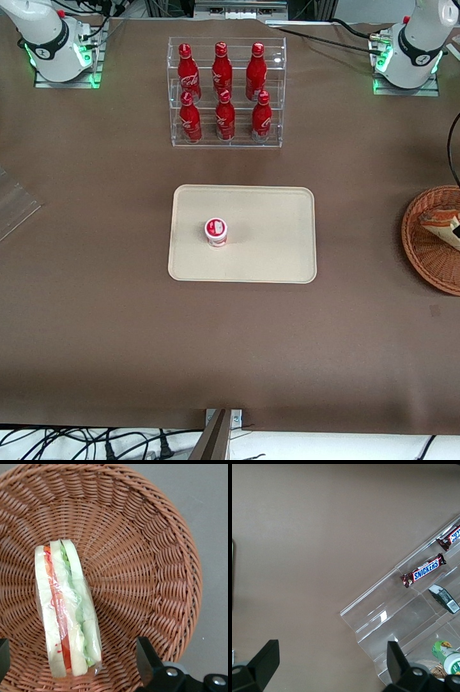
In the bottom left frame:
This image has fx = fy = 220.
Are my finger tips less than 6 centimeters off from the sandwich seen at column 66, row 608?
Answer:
Yes.
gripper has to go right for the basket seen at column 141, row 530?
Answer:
Yes.
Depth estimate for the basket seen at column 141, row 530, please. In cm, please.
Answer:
27.6 centimeters.
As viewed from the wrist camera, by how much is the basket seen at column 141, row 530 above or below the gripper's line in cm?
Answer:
7.2 centimeters up.
